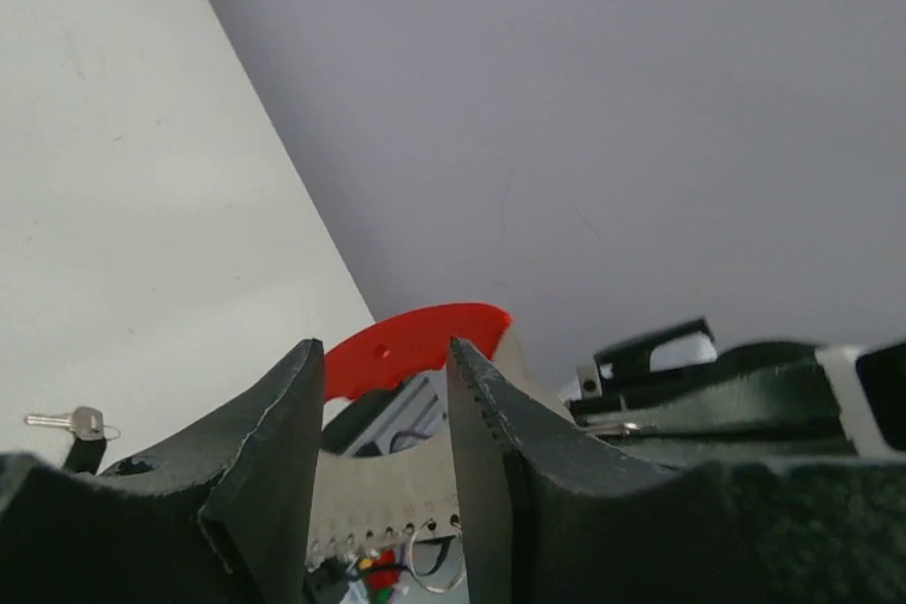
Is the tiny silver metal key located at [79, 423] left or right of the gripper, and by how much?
About 8.6 in left.
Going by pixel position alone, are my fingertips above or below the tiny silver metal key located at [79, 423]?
In the image, the fingertips are above the tiny silver metal key located at [79, 423].
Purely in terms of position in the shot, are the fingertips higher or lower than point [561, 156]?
In the shot, the fingertips appear lower than point [561, 156].
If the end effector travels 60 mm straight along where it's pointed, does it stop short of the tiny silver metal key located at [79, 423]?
Yes
